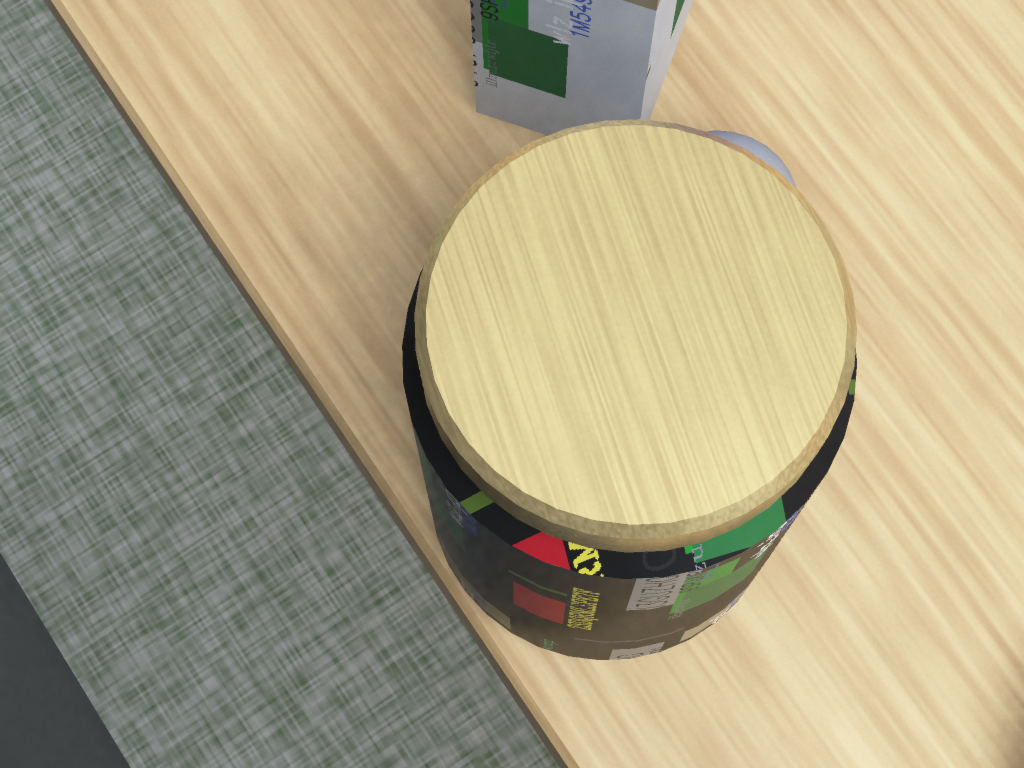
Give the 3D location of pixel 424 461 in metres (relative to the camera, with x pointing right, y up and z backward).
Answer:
(-0.016, -0.014, -0.328)

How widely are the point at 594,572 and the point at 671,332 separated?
43 mm

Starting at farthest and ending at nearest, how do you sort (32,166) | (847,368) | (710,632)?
(32,166) > (710,632) > (847,368)

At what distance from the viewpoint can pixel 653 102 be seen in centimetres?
44.2

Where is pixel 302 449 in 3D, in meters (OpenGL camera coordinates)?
(-0.143, -0.045, -1.232)

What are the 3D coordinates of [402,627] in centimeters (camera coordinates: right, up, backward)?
(-7.3, -16.2, -119.7)

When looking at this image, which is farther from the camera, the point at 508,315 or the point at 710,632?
the point at 710,632

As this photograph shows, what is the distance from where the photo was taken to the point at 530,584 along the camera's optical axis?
33.6 cm

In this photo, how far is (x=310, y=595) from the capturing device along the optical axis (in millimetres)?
1203

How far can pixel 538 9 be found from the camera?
1.272ft

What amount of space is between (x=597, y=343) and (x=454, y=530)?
0.208 feet

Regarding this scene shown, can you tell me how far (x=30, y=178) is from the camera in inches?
50.78

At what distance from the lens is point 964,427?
42.7cm

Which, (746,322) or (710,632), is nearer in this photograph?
(746,322)

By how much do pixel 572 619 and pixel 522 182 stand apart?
9.5cm

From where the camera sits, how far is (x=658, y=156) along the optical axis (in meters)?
0.309

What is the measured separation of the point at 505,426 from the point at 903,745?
160 millimetres

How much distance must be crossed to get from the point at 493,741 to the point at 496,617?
0.795 m

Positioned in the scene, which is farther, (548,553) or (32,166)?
(32,166)

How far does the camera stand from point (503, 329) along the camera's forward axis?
30.0 cm

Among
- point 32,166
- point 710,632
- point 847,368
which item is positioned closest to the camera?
point 847,368

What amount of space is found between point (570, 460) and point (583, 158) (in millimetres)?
53

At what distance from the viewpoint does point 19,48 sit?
4.328 feet
